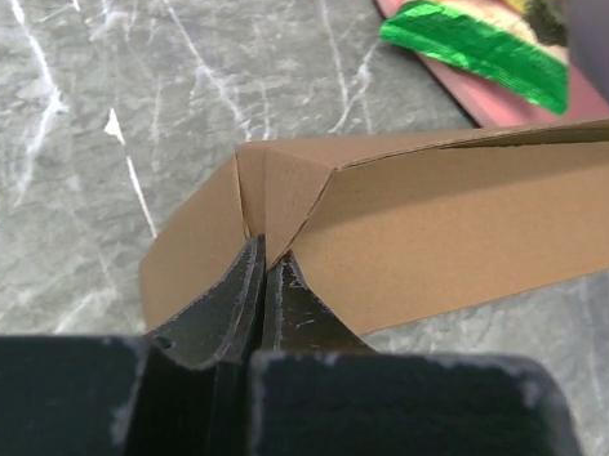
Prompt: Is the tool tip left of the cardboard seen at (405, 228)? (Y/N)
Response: Y.

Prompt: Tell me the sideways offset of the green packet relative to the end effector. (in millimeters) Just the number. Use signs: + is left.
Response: -165

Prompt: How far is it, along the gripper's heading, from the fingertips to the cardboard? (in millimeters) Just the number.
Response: 31

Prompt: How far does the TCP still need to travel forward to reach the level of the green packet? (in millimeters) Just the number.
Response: 313

